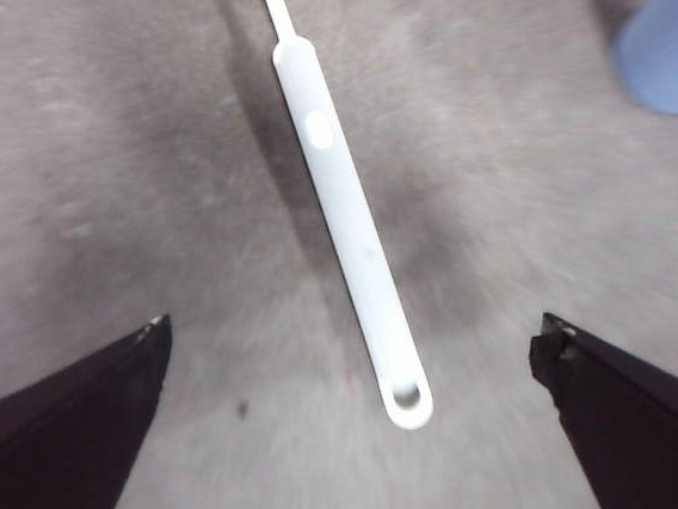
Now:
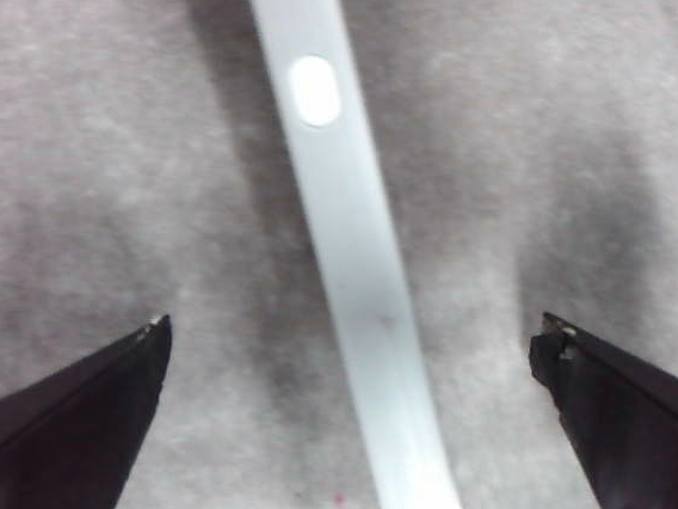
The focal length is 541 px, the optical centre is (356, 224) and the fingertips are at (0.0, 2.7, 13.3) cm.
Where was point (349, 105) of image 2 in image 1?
[337, 138]
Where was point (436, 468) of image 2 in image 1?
[407, 344]
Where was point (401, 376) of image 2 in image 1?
[381, 287]
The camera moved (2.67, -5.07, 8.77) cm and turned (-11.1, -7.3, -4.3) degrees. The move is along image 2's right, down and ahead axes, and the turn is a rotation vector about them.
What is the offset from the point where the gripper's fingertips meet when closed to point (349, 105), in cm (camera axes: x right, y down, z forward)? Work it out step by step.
In image 1: (337, 138)
Lens distortion: small
Corrected for the turn = (337, 138) rotated by (11.1, 7.3, 4.3) degrees = (418, 26)
Parallax in y = 26 - 105 = -79 px
Pixels from centre = 26 - 224 = -198 px
Depth = (focal length * move down - pixels from centre * move ahead) / parallax = (541 * (-5.07) - (-198) * 8.77) / (-79) = (-2742.87 - (-1736.46)) / (-79) = -1006.41 / (-79) = 12.7 cm
Right of the camera = (x - centre x) * depth / focal length = (349 - 356) * 12.7 / 541 = -0.2 cm
Down from the camera = (y - centre y) * depth / focal length = (105 - 224) * 12.7 / 541 = -2.8 cm
Offset = (right, down, depth) - fingertips = (-0.2, -2.8, 12.7) - (0.0, 2.7, 13.3) = (-0.2, -5.5, -0.6) cm
Between the fingers? no
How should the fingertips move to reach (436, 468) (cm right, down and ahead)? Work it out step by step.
In image 1: (407, 344)
Lens distortion: small
Corrected for the turn = (407, 344) rotated by (11.1, 7.3, 4.3) degrees = (471, 245)
Parallax in y = 245 - 468 = -223 px
Pixels from centre = 245 - 224 = 21 px
Depth = (focal length * move down - pixels from centre * move ahead) / parallax = (541 * (-5.07) - 21 * 8.77) / (-223) = (-2742.87 - 184.17) / (-223) = -2927.04 / (-223) = 13.1 cm
Right of the camera = (x - centre x) * depth / focal length = (436 - 356) * 13.1 / 541 = 1.9 cm
Down from the camera = (y - centre y) * depth / focal length = (468 - 224) * 13.1 / 541 = 5.9 cm
Offset = (right, down, depth) - fingertips = (1.9, 5.9, 13.1) - (0.0, 2.7, 13.3) = (1.9, 3.2, -0.2) cm
Between the fingers? no
